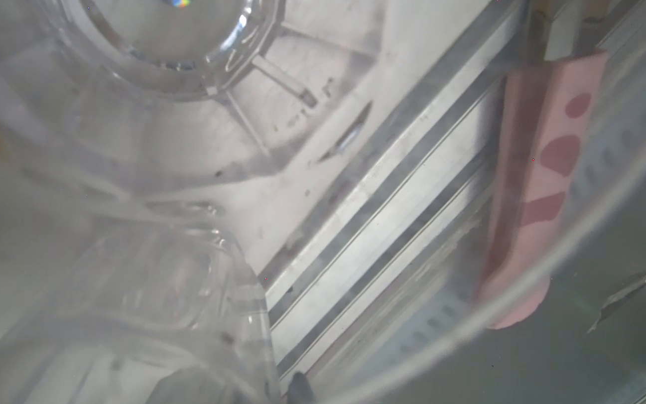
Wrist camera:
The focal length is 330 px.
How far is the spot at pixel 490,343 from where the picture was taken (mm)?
244 mm.
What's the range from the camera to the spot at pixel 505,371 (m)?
0.275 m.
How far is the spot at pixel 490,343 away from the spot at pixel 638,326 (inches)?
7.0 in.
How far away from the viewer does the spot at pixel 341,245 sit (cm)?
14.9 cm.
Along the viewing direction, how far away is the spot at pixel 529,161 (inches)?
5.8 in.
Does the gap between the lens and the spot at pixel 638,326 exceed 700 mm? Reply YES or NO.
NO.
